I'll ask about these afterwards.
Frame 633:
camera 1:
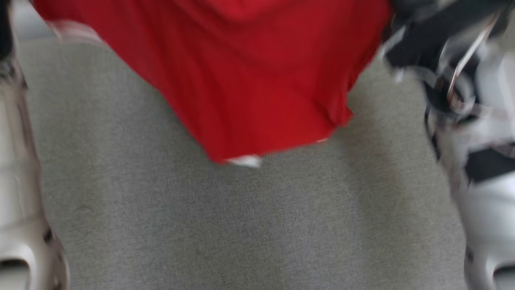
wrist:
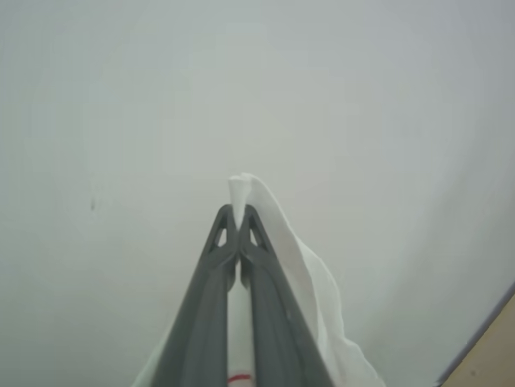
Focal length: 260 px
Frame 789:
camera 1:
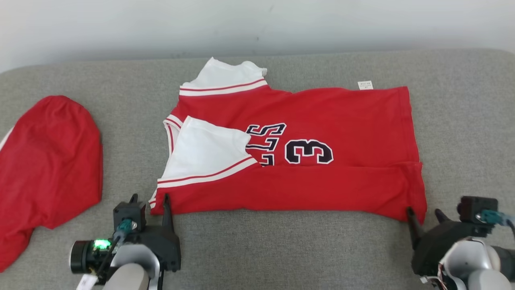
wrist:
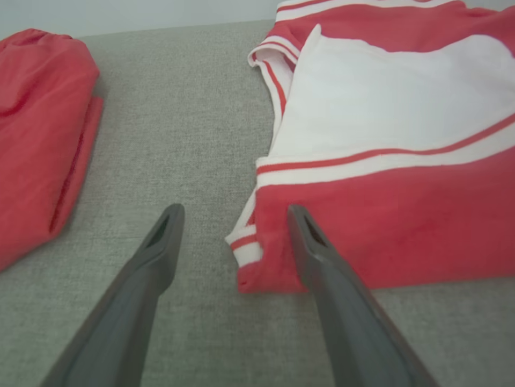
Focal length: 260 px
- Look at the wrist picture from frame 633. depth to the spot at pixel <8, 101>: 221 millimetres.
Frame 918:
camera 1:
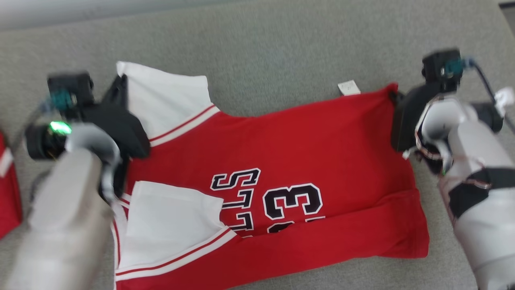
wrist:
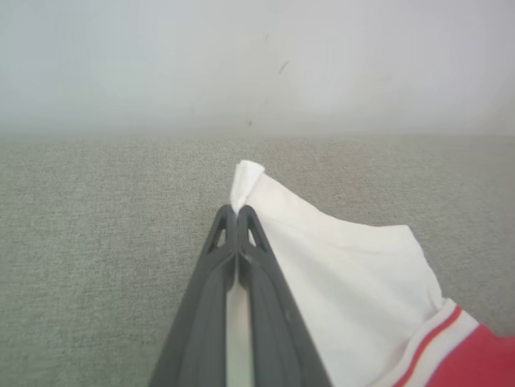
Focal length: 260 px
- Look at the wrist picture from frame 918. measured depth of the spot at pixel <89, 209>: 142 millimetres.
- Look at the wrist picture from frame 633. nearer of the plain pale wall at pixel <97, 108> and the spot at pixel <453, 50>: The plain pale wall at pixel <97, 108>.
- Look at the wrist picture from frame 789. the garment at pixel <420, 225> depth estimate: 114 millimetres.
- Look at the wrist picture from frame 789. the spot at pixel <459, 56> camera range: 173 millimetres.
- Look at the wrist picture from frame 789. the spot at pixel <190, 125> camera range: 156 millimetres.
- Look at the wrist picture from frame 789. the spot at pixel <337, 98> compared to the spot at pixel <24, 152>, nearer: The spot at pixel <24, 152>.
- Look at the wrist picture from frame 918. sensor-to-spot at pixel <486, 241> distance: 201 millimetres.
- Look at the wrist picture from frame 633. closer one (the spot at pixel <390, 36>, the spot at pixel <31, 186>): The spot at pixel <31, 186>.
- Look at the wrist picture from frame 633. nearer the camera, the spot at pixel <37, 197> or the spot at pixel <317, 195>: The spot at pixel <37, 197>.
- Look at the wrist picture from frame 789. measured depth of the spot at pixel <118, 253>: 110 millimetres.
